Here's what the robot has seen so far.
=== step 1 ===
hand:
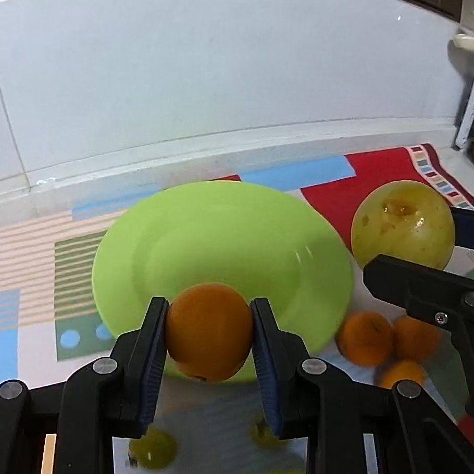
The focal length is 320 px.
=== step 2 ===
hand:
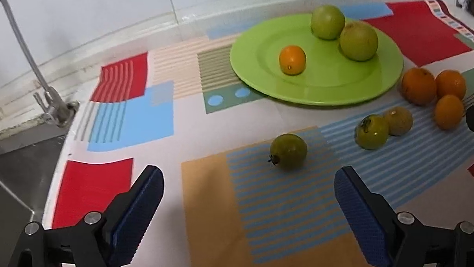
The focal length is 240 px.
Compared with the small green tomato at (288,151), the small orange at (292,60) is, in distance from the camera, farther.
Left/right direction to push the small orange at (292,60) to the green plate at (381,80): right.
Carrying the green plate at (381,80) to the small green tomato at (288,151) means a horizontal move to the left in the frame.
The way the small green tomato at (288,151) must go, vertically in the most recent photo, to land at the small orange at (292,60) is up.
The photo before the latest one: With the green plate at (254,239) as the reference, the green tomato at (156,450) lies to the left in the picture.
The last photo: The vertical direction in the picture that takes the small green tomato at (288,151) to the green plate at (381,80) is up.
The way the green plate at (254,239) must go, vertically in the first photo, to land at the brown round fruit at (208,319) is down.
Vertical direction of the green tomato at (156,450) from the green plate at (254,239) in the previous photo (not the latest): down
